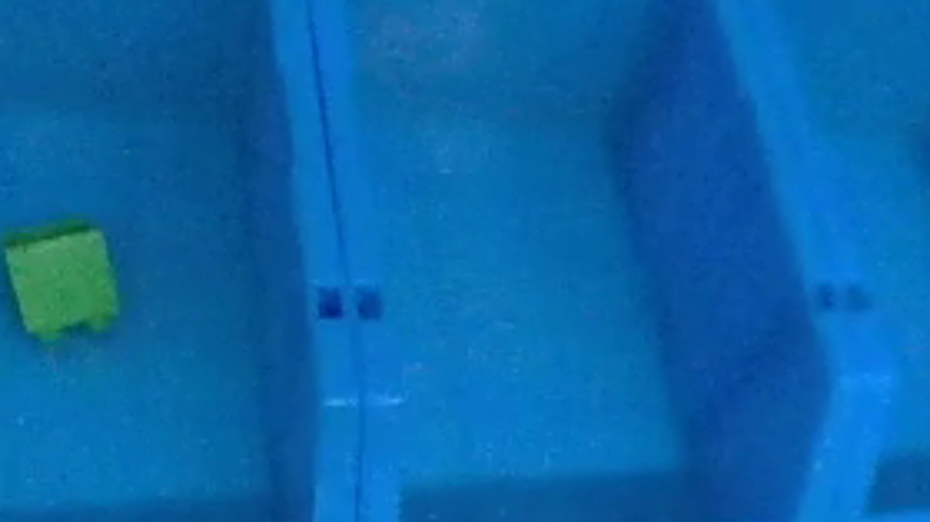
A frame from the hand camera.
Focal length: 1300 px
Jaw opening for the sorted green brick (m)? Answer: 0.035
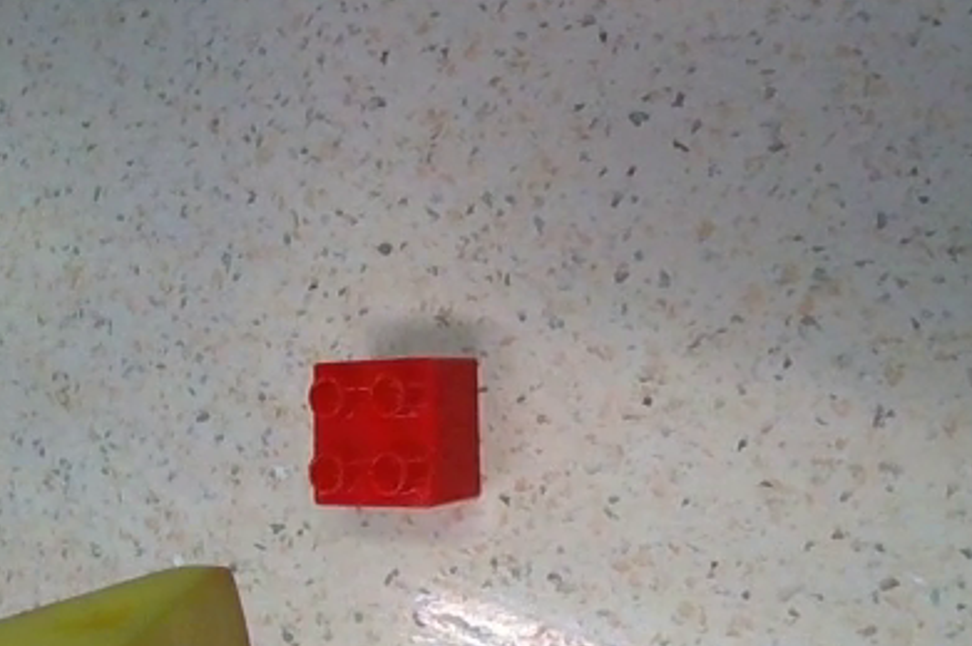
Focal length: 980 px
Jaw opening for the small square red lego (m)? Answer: 0.036
